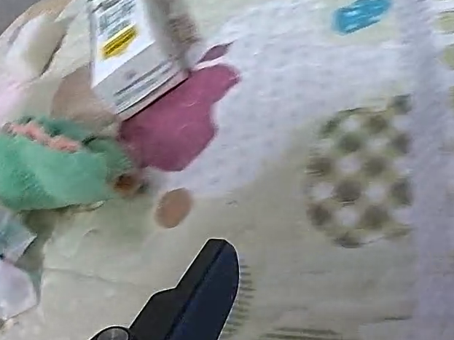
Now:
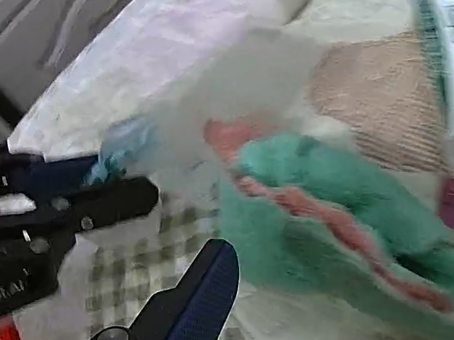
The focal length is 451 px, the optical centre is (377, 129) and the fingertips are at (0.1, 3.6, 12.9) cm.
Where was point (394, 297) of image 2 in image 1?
[53, 156]
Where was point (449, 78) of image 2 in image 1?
[95, 58]
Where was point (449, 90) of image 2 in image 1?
[95, 64]
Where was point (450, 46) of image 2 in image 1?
[97, 39]
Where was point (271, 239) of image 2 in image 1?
[4, 158]
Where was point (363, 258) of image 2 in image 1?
[37, 141]
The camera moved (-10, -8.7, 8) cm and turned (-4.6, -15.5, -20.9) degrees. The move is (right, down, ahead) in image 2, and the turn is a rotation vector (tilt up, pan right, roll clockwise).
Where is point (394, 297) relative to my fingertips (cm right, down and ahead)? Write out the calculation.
Match in image 1: (53, 156)
Lens distortion: too large to triangulate
Estimated depth ≈ 12.4 cm
Right of the camera ≈ 0.5 cm
Down from the camera ≈ 4.9 cm
Offset = (right, down, depth) − fingertips = (0.5, 4.9, 12.4) − (0.1, 3.6, 12.9) = (0.4, 1.3, -0.5) cm
Between the fingers? maybe
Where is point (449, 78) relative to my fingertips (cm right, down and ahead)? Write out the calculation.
Match in image 1: (95, 58)
Lens distortion: too large to triangulate
Estimated depth ≈ 17.1 cm
Right of the camera = (x − centre x) × depth / focal length = (449 − 377) × 17.1 / 451 = 2.7 cm
Down from the camera = (y − centre y) × depth / focal length = (78 − 129) × 17.1 / 451 = -1.9 cm
Offset = (right, down, depth) − fingertips = (2.7, -1.9, 17.1) − (0.1, 3.6, 12.9) = (2.6, -5.5, 4.2) cm
Between the fingers? no
